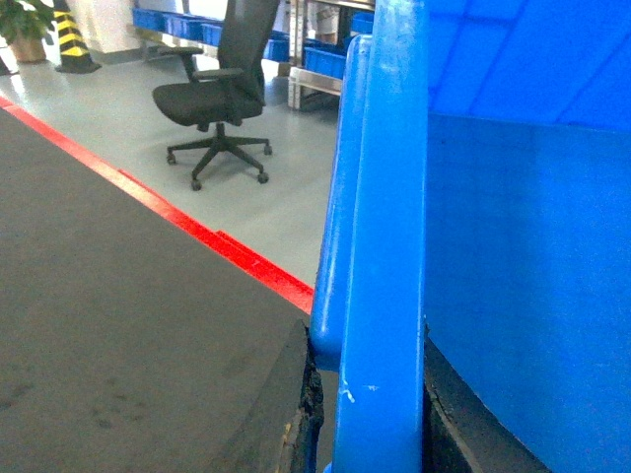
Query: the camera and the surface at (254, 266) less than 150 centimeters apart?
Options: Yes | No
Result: Yes
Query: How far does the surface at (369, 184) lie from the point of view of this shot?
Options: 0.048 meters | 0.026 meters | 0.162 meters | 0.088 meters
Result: 0.088 meters
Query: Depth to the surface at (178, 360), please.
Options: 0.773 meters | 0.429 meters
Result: 0.429 meters
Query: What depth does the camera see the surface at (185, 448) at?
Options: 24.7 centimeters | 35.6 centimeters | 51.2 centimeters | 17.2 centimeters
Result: 35.6 centimeters
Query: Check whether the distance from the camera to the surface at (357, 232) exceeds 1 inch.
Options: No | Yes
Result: Yes
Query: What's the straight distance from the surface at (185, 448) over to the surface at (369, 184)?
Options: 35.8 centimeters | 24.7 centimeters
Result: 35.8 centimeters
